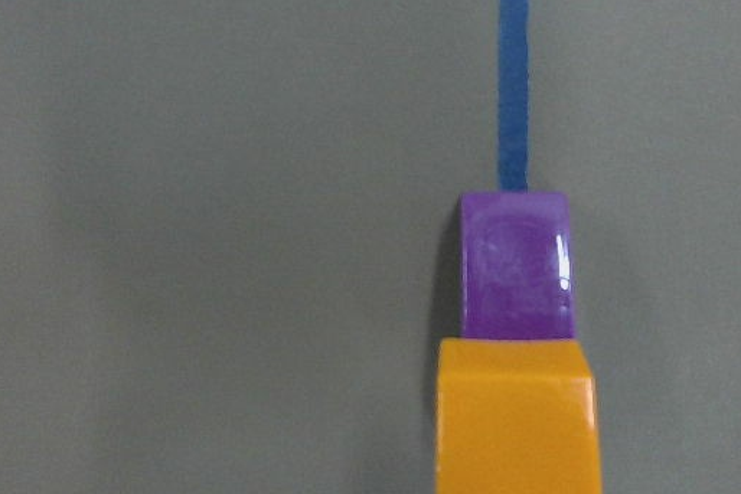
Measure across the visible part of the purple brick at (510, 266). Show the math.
Physical size ≈ 3.1 cm
Endpoints: (462, 266), (571, 266)
Apparent size = 571 - 462 = 109 px
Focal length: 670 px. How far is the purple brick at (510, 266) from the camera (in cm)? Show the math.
Distance from the camera = focal length · physical size / apparent size = 670 · 3.1 / 109 = 19.1 cm
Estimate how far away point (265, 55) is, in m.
0.213
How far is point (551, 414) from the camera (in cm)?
13.6
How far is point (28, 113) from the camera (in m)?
0.214
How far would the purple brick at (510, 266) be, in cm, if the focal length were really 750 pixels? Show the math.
Distance from the camera = focal length · physical size / apparent size = 750 · 3.1 / 109 = 21.3 cm
